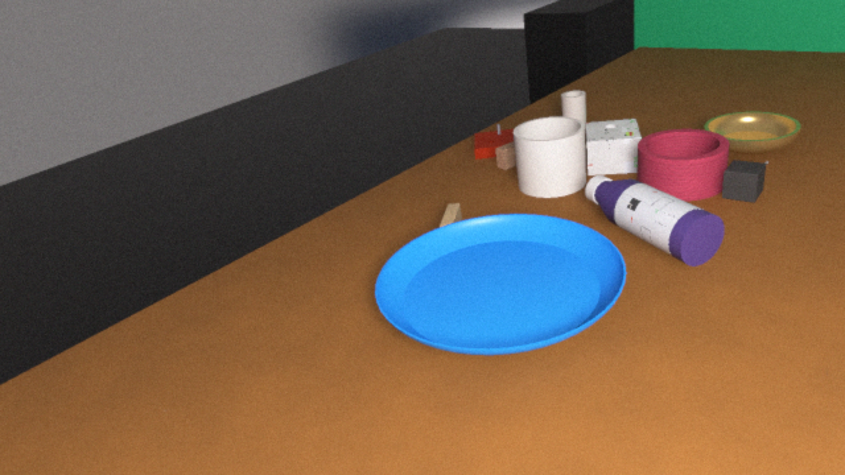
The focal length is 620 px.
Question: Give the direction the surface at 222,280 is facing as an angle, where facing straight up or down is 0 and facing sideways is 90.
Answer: about 0 deg

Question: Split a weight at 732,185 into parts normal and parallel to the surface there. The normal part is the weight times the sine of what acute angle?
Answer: about 0 deg

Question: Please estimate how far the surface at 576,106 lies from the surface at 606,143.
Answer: about 6.5 in

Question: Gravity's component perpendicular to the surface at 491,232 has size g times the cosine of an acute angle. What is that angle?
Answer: about 39 deg

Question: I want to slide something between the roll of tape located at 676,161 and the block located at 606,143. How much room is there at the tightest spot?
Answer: about 0.3 in

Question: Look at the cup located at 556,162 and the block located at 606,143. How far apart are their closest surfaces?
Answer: about 0.2 in

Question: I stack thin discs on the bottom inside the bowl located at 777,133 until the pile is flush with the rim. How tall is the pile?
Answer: about 0.8 in

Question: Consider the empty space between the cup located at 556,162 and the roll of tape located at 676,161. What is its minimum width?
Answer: about 2.3 in

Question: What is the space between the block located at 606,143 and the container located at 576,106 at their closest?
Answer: about 3.6 in

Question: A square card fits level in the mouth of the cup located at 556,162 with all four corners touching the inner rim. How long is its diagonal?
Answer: about 2.9 in

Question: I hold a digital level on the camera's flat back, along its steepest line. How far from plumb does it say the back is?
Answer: about 28 deg

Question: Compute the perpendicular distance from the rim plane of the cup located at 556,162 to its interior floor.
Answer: about 2.5 in

